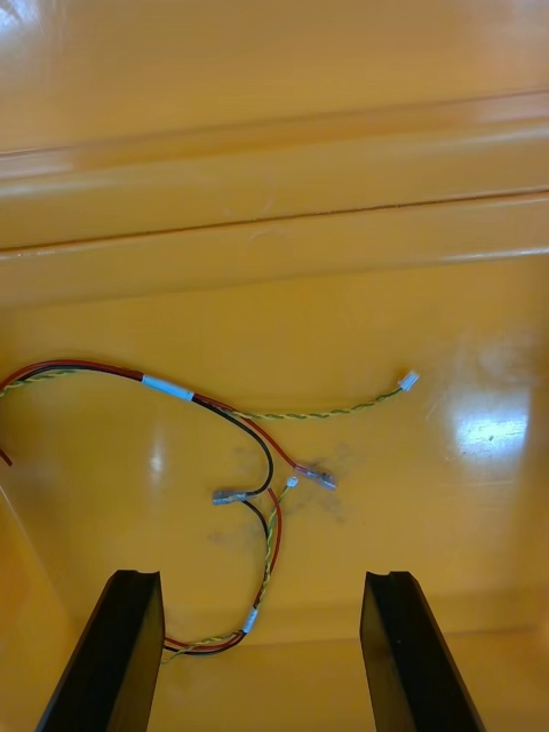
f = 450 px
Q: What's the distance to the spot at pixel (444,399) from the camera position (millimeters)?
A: ~204 millimeters
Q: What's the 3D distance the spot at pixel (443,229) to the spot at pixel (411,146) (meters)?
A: ~0.020 meters
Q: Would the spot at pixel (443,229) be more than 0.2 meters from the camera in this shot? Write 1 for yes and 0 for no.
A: 0
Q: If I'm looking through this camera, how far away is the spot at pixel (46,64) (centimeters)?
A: ~14.1 centimeters
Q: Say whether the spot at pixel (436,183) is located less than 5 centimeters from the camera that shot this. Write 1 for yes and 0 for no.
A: 0
